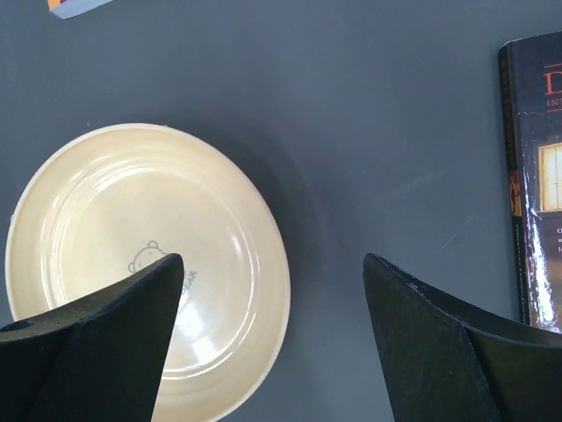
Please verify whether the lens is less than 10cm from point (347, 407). No
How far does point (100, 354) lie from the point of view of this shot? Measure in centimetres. ~8.0cm
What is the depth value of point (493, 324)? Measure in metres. ~0.076m
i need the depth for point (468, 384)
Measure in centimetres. ~6.8cm
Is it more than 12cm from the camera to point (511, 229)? Yes
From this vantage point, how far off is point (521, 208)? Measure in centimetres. ~18.7cm
